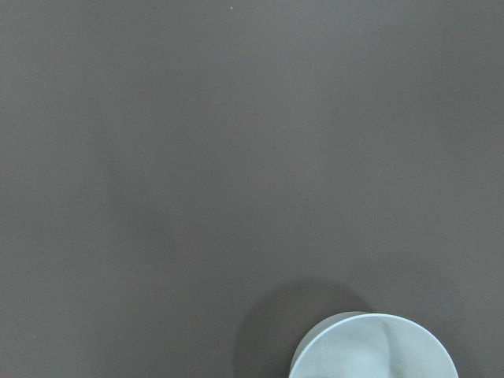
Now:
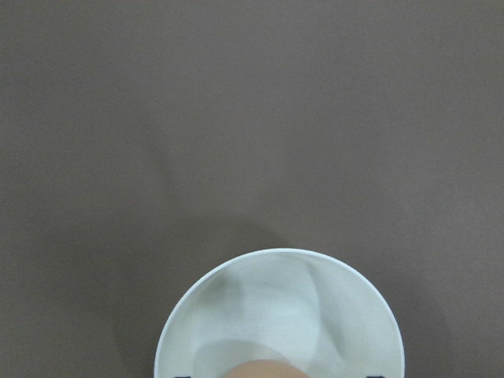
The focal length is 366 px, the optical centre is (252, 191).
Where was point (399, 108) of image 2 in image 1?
[457, 214]
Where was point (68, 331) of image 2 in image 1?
[202, 360]
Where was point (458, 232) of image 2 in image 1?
[496, 310]
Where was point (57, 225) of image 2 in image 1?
[204, 278]
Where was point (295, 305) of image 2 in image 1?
[373, 356]
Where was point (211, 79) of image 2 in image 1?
[324, 181]
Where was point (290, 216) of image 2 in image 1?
[373, 287]
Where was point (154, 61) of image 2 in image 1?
[286, 166]
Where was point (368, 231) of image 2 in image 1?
[430, 304]
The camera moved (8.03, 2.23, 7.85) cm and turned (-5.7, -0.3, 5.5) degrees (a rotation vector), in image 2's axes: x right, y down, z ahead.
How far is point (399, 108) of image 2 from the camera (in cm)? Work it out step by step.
In image 1: (457, 214)
Lens distortion: small
With the camera's turn undone = (457, 214) rotated by (5.7, 0.3, -5.5) degrees = (459, 158)
Parallax in x = 459 - 399 = 60 px
Pixels from centre = 459 - 252 = 207 px
Depth = (focal length * move right - pixels from centre * move ahead) / parallax = (366 * 8.03 - 207 * 7.85) / 60 = (2938.98 - 1624.95) / 60 = 1314.03 / 60 = 21.9 cm
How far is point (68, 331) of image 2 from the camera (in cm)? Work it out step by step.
In image 1: (202, 360)
Lens distortion: small
With the camera's turn undone = (202, 360) rotated by (5.7, 0.3, -5.5) degrees = (220, 321)
Parallax in x = 220 - 68 = 152 px
Pixels from centre = 220 - 252 = -32 px
Depth = (focal length * move right - pixels from centre * move ahead) / parallax = (366 * 8.03 - (-32) * 7.85) / 152 = (2938.98 - (-251.2)) / 152 = 3190.18 / 152 = 21.0 cm
